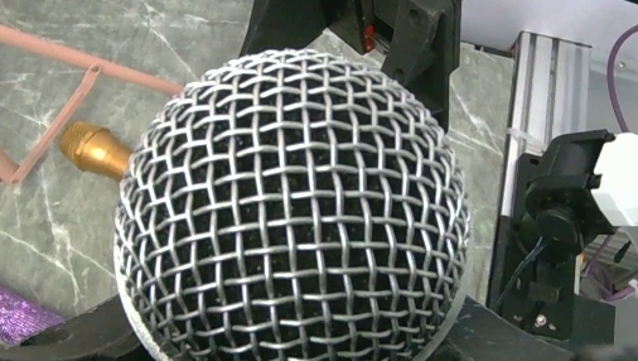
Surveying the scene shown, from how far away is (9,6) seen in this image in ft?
2.25

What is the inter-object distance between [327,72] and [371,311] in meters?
0.04

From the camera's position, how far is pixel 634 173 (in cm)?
40.4

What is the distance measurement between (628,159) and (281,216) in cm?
42.1

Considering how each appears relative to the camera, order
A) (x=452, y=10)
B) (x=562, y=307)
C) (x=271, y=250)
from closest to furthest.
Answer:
(x=271, y=250)
(x=452, y=10)
(x=562, y=307)

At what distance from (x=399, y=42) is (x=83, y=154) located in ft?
1.32

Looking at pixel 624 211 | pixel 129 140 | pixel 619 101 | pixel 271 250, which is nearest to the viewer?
pixel 271 250

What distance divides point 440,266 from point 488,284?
500 mm

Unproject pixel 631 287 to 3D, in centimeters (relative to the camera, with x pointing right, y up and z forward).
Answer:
(31.8, -10.8, 54.2)

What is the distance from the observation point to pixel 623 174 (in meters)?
0.41

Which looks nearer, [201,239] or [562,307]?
[201,239]

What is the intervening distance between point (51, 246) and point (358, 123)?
0.55 meters

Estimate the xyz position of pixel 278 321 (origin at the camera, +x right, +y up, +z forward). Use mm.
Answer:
(-5, -19, 73)

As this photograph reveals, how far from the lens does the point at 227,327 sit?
74 mm

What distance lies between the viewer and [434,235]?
0.265 feet

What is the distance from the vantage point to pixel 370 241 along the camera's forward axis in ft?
0.25

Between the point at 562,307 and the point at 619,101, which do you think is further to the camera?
the point at 619,101

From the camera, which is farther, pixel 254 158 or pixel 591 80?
pixel 591 80

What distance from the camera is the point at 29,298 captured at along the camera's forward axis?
52.0 centimetres

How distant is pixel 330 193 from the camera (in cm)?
7.5

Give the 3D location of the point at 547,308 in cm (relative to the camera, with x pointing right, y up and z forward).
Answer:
(22.3, -12.5, 52.3)

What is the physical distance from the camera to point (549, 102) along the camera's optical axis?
2.144ft
